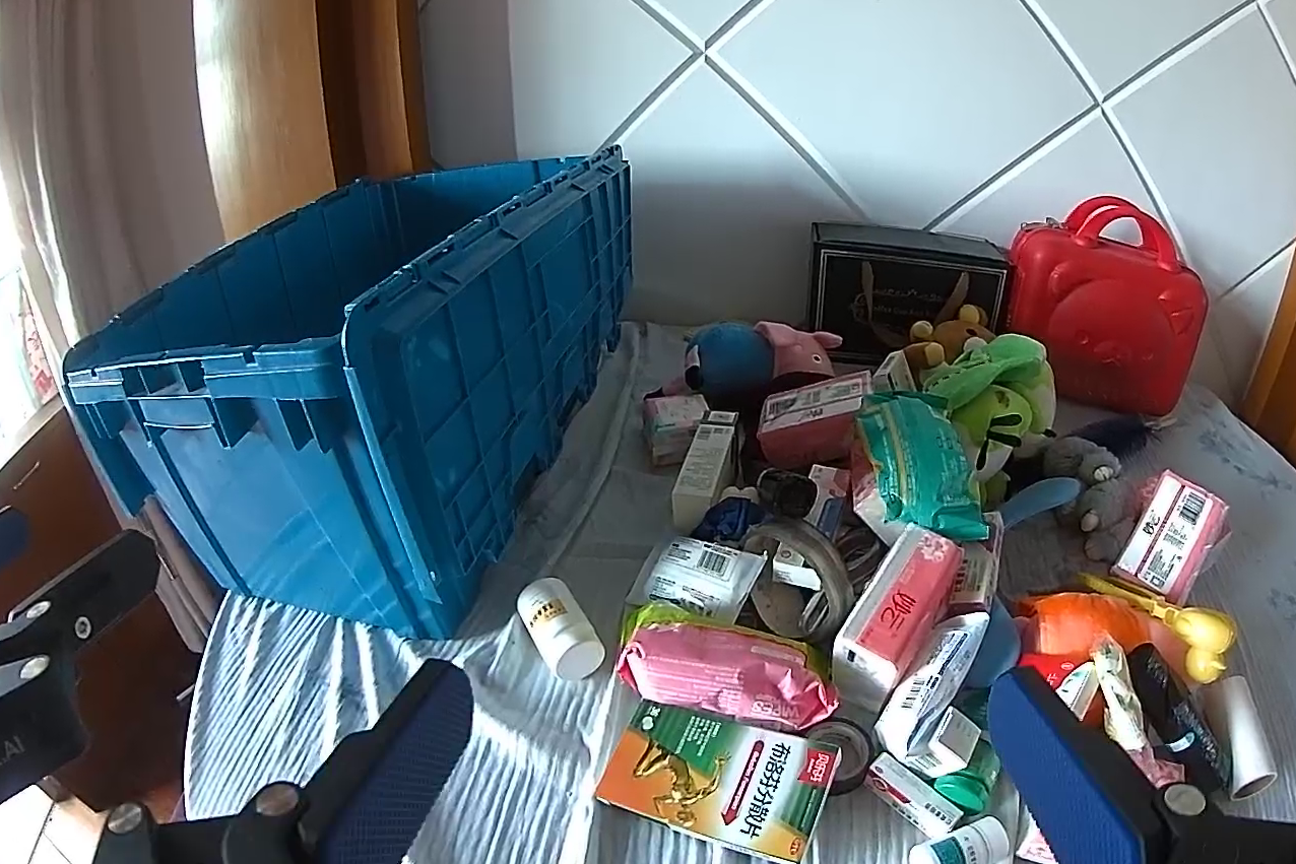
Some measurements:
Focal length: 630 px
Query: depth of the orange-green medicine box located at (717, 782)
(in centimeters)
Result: It's about 37.1cm away.
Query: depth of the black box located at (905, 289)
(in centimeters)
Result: It's about 79.7cm away.
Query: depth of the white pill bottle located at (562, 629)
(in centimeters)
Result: It's about 45.1cm away.
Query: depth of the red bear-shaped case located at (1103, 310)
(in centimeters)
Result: It's about 69.6cm away.
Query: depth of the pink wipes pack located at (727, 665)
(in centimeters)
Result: It's about 39.1cm away.
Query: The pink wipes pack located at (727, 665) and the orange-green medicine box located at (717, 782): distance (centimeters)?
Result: Approximately 7.8cm.
